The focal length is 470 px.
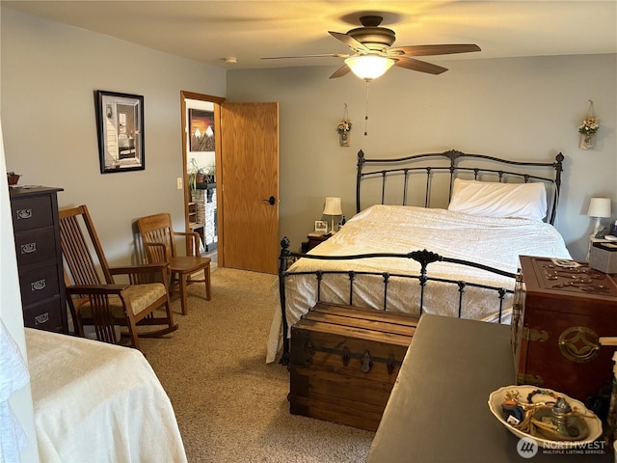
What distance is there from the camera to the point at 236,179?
5379 millimetres

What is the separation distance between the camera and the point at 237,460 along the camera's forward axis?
2258mm

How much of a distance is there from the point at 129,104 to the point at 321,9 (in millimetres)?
2003

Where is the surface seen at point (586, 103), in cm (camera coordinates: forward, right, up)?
(414, 247, 113)

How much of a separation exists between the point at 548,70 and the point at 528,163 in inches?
32.7

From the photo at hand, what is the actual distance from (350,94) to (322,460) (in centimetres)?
367

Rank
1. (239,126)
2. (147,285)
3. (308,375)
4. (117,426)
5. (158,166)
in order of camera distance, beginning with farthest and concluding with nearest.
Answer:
(239,126) → (158,166) → (147,285) → (308,375) → (117,426)

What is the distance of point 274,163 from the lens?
203 inches

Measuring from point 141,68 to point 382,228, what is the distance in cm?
252

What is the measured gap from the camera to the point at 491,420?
1.01 metres

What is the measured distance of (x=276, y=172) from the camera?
5176 mm

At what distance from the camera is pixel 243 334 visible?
3.73 metres

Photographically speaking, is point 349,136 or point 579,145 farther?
point 349,136

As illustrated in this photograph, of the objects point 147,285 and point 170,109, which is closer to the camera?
point 147,285

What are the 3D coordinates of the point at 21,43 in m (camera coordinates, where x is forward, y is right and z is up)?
(3.00, -1.85, 1.21)

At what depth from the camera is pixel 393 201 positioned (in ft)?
16.1

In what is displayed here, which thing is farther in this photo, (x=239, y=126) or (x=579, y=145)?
(x=239, y=126)

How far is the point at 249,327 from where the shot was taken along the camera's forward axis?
3.86 metres

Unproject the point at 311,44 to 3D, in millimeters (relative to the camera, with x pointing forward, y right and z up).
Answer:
(3768, 27, 1508)

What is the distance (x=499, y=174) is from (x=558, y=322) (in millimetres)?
3730

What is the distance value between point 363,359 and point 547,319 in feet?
4.79

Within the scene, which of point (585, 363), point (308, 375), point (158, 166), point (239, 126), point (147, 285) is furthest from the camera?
point (239, 126)

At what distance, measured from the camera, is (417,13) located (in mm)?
2816
